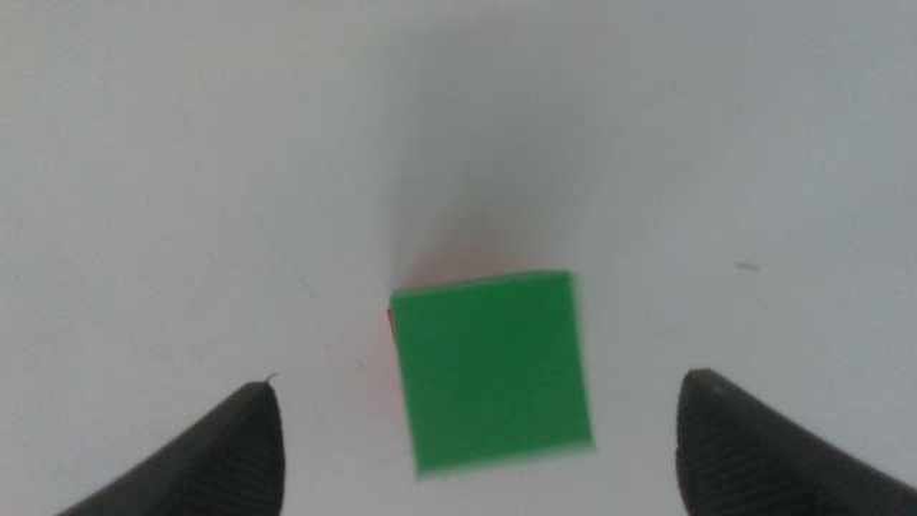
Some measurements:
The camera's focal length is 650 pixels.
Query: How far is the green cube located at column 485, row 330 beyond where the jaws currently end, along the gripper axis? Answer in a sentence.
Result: Only counting the approach direction, the green cube located at column 485, row 330 is forward of the fingertip plane by 2.0 inches.
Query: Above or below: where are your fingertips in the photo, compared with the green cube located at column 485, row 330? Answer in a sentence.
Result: In the photo, the fingertips are below the green cube located at column 485, row 330.
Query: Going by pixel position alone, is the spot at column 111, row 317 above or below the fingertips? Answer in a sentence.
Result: The spot at column 111, row 317 appears above the fingertips in the camera image.
